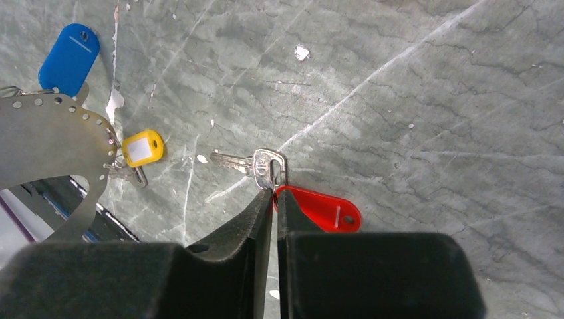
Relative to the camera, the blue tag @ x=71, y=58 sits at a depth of 7 in.
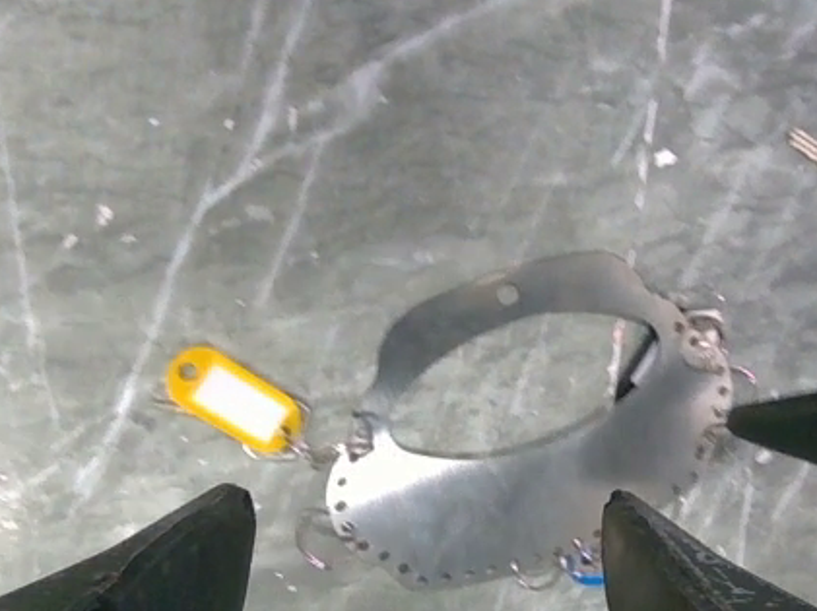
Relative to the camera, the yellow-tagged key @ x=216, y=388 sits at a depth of 11 in.
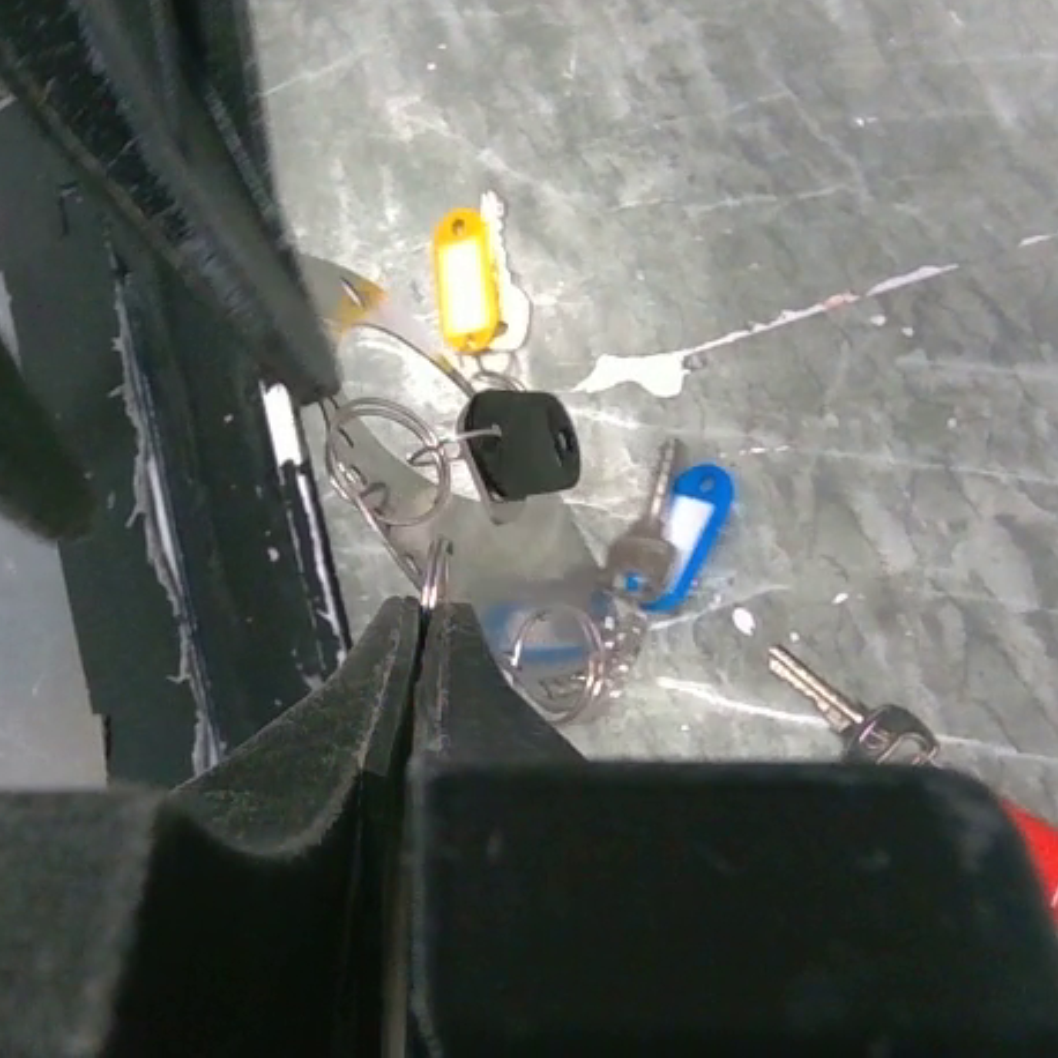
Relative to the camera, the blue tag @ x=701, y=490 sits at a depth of 12 in.
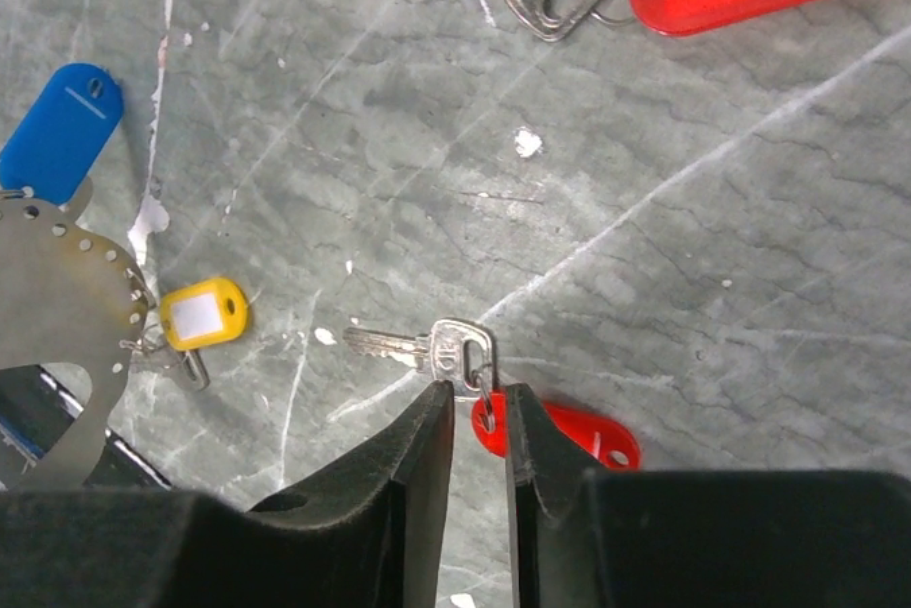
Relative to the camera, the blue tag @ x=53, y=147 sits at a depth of 7 in.
